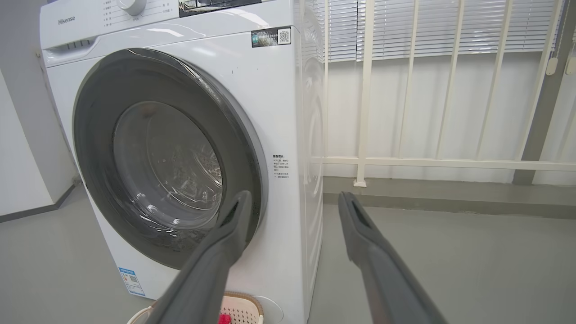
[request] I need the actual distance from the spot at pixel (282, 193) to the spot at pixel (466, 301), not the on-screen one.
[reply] 64.3 centimetres
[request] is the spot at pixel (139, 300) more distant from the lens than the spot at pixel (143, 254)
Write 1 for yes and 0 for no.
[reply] 1
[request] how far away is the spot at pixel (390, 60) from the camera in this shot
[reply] 105.9 centimetres
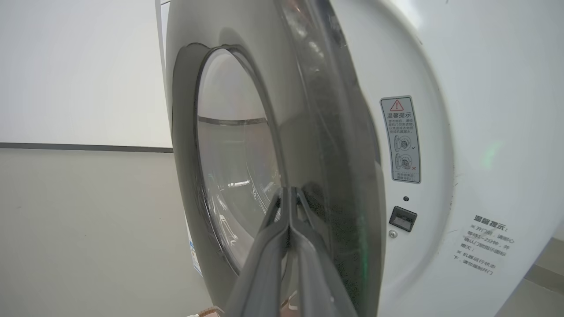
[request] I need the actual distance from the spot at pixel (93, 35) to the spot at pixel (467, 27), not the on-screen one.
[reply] 152.9 centimetres
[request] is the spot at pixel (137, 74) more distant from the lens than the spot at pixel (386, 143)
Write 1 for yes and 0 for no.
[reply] 1
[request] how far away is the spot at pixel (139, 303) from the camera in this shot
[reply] 55.3 centimetres
